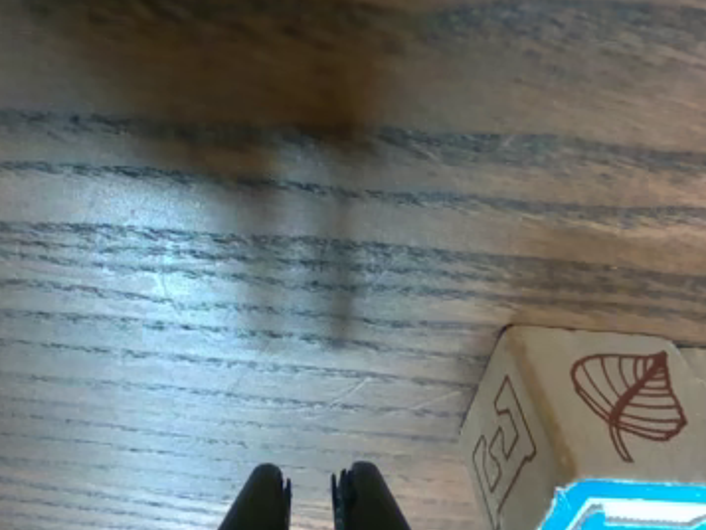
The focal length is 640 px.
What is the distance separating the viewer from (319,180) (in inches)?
3.50

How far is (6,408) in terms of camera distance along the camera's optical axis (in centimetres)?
11.0

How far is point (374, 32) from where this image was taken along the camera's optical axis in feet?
0.255

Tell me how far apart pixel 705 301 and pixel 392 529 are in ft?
0.221

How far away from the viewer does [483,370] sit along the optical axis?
0.371ft

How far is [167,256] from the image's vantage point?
94mm

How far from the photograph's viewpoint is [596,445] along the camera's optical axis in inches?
3.51

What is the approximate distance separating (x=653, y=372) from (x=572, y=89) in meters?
0.048

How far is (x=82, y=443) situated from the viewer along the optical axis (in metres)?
0.117

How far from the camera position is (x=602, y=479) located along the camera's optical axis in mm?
84

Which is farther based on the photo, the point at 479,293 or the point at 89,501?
the point at 89,501

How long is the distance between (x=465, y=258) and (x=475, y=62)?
0.098 feet

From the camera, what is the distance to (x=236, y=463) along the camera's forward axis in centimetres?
12.3

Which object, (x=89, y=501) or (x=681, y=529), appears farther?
(x=89, y=501)

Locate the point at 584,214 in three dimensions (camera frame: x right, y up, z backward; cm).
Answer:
(3.3, 0.7, -9.6)

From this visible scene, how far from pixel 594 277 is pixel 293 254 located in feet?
0.154

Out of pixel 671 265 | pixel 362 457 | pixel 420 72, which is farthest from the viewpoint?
pixel 362 457

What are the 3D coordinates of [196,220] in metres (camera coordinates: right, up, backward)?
(-0.022, 0.006, -0.091)

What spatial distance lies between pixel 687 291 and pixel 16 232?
10.3cm

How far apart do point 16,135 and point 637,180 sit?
85 mm

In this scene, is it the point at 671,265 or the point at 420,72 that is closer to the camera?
the point at 420,72

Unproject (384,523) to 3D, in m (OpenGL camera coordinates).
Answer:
(0.004, -0.030, -0.074)

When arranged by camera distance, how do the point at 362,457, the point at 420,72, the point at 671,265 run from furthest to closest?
the point at 362,457 → the point at 671,265 → the point at 420,72
